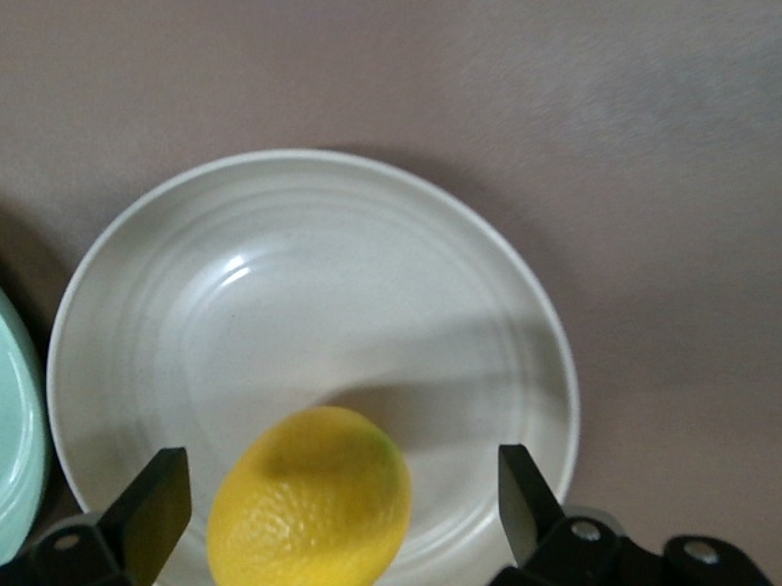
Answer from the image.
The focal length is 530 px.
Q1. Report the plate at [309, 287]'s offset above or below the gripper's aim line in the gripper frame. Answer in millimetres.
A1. 45 millimetres up

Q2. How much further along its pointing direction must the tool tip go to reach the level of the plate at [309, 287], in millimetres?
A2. 44 millimetres

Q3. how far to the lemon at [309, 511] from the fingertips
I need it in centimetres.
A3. 2.0 centimetres

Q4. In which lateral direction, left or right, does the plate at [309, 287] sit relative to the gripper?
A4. left

